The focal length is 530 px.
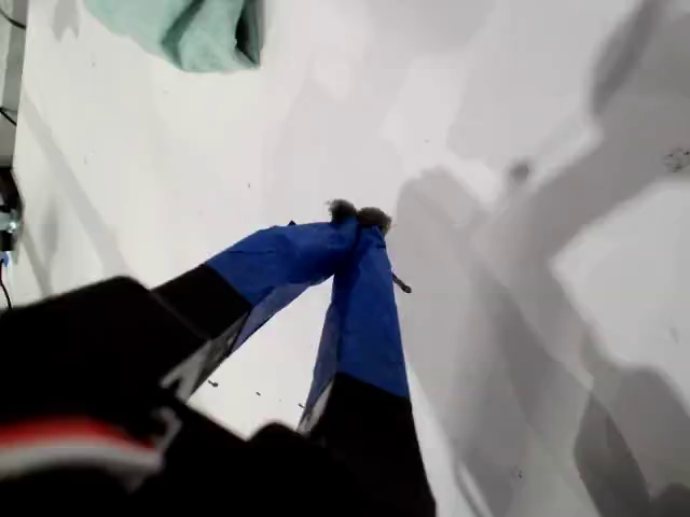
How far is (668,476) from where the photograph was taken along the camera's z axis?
14.9 cm

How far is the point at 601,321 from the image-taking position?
15.8 cm

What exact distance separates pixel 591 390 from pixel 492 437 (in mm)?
41

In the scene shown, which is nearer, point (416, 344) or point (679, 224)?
point (679, 224)

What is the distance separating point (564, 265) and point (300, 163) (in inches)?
4.84

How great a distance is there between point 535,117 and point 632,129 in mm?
29

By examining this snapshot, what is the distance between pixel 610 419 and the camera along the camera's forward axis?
158 mm

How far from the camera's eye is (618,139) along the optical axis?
149 mm

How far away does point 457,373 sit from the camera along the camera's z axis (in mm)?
192

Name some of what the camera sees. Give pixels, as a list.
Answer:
- tshirt [189, 27]

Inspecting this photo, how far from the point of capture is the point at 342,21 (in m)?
0.215

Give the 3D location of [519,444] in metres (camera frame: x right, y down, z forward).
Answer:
(0.061, 0.063, 0.181)

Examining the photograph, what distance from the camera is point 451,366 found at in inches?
7.65

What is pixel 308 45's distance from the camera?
22.9cm

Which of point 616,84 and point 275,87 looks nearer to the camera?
point 616,84

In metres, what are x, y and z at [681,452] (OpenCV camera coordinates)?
(0.094, 0.054, 0.147)

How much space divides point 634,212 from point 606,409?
0.059m
